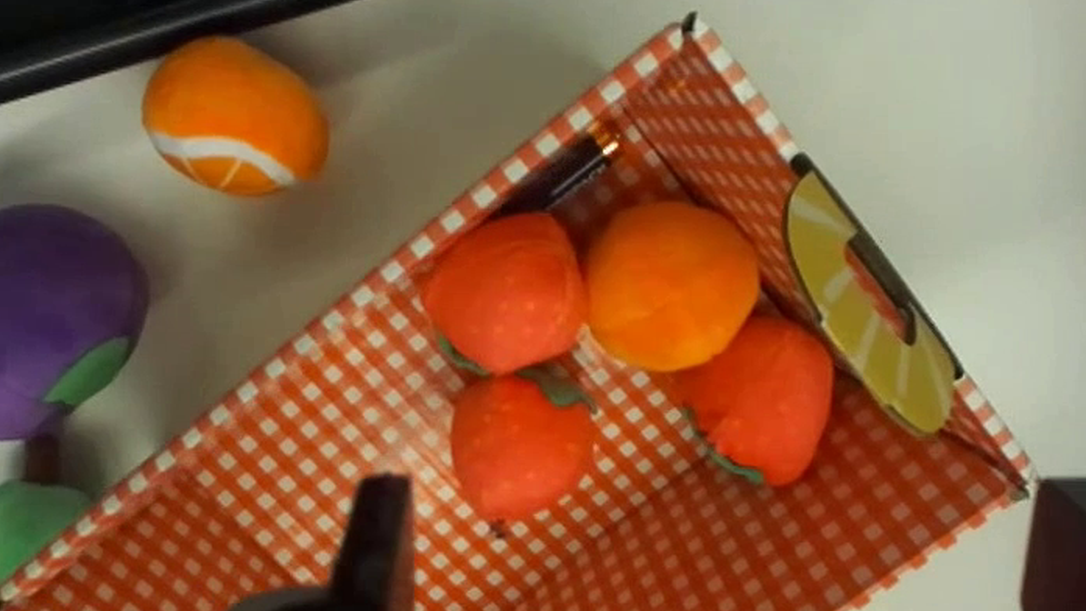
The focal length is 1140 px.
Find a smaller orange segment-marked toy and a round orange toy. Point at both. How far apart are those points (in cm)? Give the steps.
Smaller orange segment-marked toy: at (234, 119), depth: about 33.8 cm
Round orange toy: at (670, 287), depth: about 36.3 cm
Offset in the image plane: about 14.1 cm
Depth offset = 36.3 - 33.8 = 2.5 cm
Straight-line distance = sqrt(offset in the image plane^2 + depth offset^2) = sqrt(14.1^2 + 2.5^2) = 14.3 cm
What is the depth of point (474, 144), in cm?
39.5
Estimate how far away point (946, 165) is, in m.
0.41
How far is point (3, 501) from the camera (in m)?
0.41
